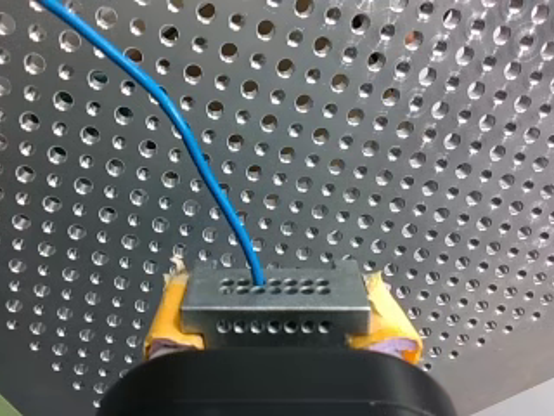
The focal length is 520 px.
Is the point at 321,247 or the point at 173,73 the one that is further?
the point at 321,247

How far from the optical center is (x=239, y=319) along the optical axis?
0.370 feet

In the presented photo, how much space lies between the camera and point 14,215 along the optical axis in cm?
27.3

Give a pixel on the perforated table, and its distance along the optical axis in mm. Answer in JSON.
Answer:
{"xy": [457, 174], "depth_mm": 298}

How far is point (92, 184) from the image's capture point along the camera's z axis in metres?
0.271

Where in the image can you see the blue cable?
(193, 146)

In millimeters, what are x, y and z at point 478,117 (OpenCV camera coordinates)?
(107, -48, 281)

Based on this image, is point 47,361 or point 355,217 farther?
point 47,361

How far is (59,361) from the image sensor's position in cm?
32.2

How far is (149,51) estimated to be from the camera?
24.4 centimetres

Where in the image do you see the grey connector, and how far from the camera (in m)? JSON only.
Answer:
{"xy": [274, 300], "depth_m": 0.113}

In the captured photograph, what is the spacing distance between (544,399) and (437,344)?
0.373ft

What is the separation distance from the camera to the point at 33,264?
0.288 m

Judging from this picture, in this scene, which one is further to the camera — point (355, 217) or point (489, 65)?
point (355, 217)

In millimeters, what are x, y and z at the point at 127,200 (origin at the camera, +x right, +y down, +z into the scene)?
(-80, -4, 277)

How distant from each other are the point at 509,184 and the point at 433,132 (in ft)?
0.197

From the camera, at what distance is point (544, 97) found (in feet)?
0.922

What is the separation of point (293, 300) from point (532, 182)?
24.2 centimetres

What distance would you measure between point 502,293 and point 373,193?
12.1 cm

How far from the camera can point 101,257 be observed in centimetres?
29.4
